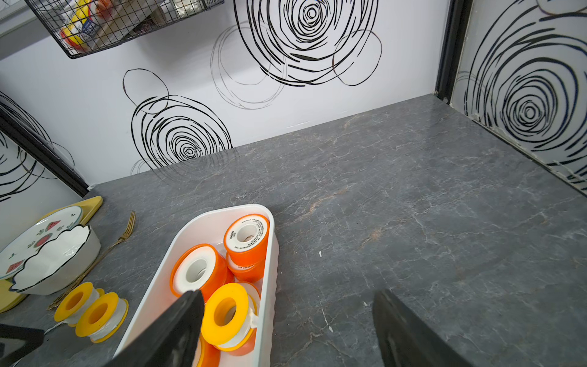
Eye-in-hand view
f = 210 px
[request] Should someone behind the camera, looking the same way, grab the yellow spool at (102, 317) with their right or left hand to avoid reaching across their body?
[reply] left
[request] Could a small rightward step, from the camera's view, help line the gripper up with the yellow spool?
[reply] no
